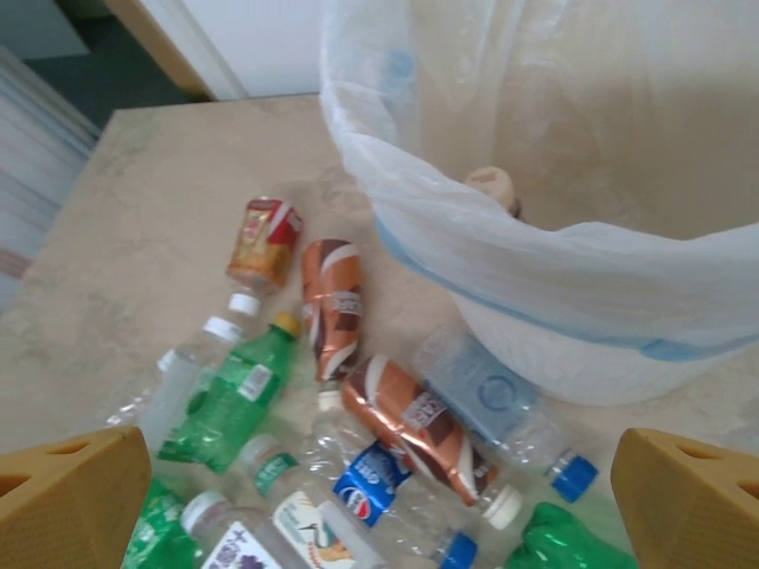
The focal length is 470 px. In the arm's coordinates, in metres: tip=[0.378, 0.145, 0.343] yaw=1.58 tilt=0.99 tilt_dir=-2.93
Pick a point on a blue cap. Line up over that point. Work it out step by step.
Blue cap: pixel (574, 478)
Spot straight below the gripper: (498, 508)
Error right in the image ≈ 0.056 m
Error up in the image ≈ 0.018 m
Image right, in the arm's axes = (cos(yaw), sin(yaw)) = (cos(1.58), sin(1.58)) = (-0.009, 1.000)
Image up, in the arm's axes = (-sin(yaw), cos(yaw)) = (-1.000, -0.009)
Move = error right × image right + error up × image up = 0.056 × (-0.009, 1.000) + 0.018 × (-1.000, -0.009) = (-0.019, 0.056) m
Target = tip + move = (0.378, 0.145) + (-0.019, 0.056) = (0.359, 0.201) m
Length of the move = √((-0.019)² + 0.056²) = 0.059 m
Lined up before the move (within 0.02 m)? 0.059 ≥ 0.02, so no
